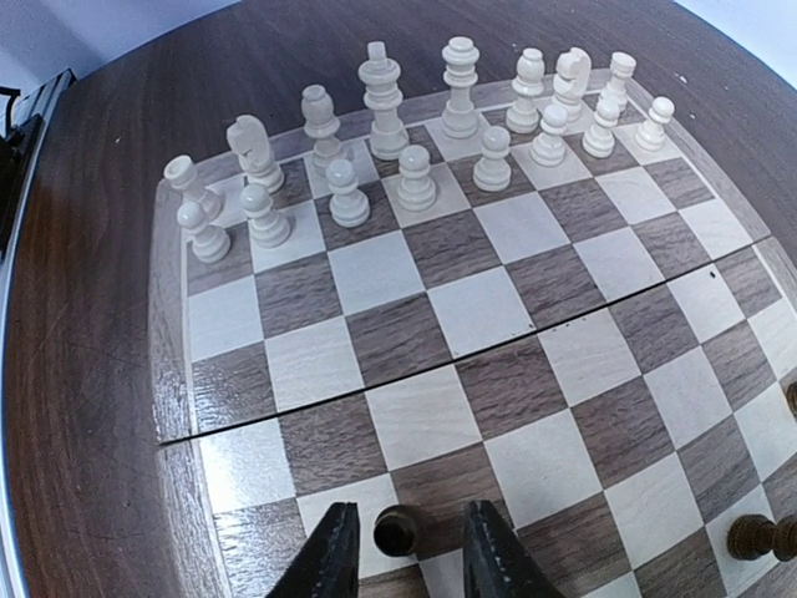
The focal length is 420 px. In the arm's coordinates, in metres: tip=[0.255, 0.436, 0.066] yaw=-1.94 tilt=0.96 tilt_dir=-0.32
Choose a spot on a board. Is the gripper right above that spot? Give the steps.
Board: pixel (561, 348)
Going straight down, the gripper lands at: (416, 521)
Gap right in the image ≈ 0.051 m
Gap up in the image ≈ 0.054 m
Image right, in the arm's axes = (cos(yaw), sin(yaw)) = (cos(-1.94), sin(-1.94)) = (-0.361, -0.933)
Image up, in the arm's axes = (-sin(yaw), cos(yaw)) = (0.933, -0.361)
Move = gap right × image right + gap up × image up = 0.051 × (-0.361, -0.933) + 0.054 × (0.933, -0.361) = (0.032, -0.067) m
New position = tip + move = (0.255, 0.436) + (0.032, -0.067) = (0.287, 0.369) m
Length of the move = √(0.032² + (-0.067)²) = 0.074 m
Lined up (within 0.02 m)? 0.074 ≥ 0.02, so no
